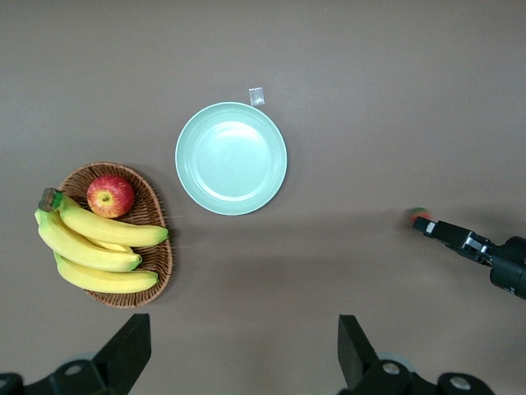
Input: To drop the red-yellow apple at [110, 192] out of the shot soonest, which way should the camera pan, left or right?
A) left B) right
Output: B
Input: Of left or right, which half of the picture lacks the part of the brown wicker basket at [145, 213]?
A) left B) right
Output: B
